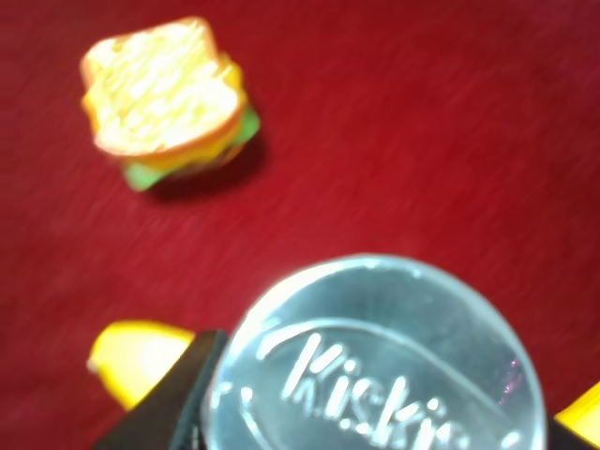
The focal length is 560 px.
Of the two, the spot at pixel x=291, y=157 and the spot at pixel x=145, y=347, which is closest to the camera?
The spot at pixel x=145, y=347 is in front.
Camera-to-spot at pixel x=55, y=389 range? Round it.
0.20 metres.
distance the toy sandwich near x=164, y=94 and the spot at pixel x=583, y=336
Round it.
Just about 0.17 metres.
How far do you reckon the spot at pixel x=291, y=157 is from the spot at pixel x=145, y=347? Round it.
roughly 0.09 metres
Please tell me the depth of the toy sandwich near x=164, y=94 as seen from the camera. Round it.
0.20 metres.
